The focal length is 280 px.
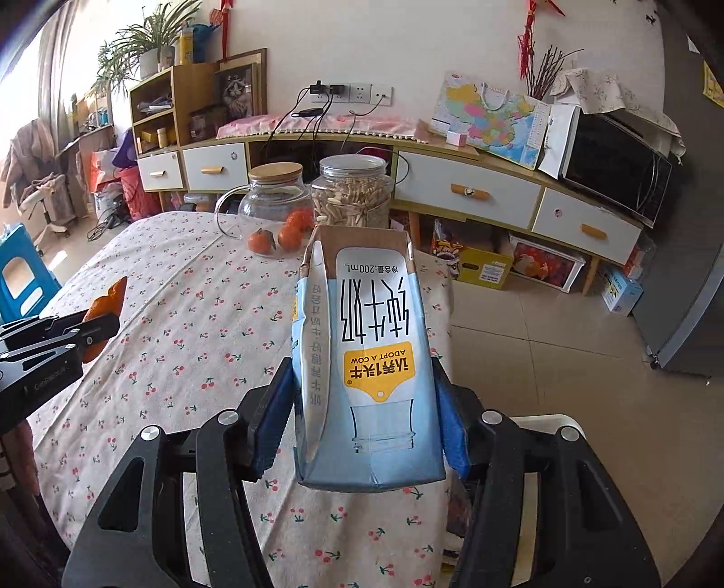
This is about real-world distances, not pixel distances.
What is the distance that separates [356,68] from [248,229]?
0.90 m

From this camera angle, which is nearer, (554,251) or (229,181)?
(554,251)

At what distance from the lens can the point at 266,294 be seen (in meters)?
0.34

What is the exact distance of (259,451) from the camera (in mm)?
65

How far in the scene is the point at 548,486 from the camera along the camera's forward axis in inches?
1.94

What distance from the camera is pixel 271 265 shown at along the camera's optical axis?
39.2cm

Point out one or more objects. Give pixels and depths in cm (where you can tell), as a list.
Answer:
- light-blue milk carton (367, 362): 10.1 cm
- peel (107, 308)

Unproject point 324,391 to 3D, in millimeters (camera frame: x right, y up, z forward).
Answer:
(-13, -34, 96)

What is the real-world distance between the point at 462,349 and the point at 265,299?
1.740 ft

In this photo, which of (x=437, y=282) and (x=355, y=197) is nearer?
(x=355, y=197)

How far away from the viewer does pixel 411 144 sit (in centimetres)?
73.6

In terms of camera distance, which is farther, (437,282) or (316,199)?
(437,282)

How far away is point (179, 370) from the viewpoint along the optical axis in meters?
0.25

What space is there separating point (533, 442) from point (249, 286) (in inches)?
14.26

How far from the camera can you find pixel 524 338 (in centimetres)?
71.4

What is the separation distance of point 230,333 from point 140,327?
142mm

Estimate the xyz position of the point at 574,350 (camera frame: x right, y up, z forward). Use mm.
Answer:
(663, -173, 674)

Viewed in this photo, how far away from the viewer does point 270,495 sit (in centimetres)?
16.8
